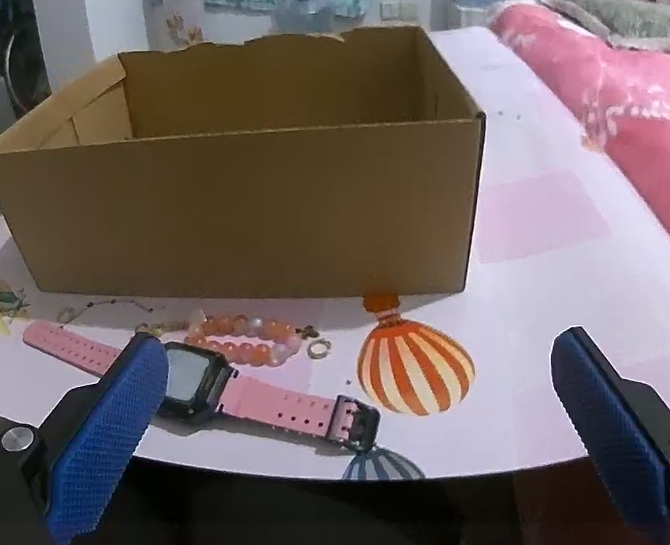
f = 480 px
What's the depth of the pink watch at (201, 384) in this frame?
A) 12.4 centimetres
B) 23.3 centimetres
-> B) 23.3 centimetres
What's the distance to the spot at (75, 182) from the camera position?
A) 101.6 centimetres
B) 24.7 centimetres
C) 50.1 centimetres
D) 12.2 centimetres
-> B) 24.7 centimetres
Based on this photo, what's the distance between the open cardboard box at (240, 177) and the spot at (534, 437)?
A) 34.5 centimetres
B) 11.2 centimetres
C) 19.6 centimetres
-> C) 19.6 centimetres
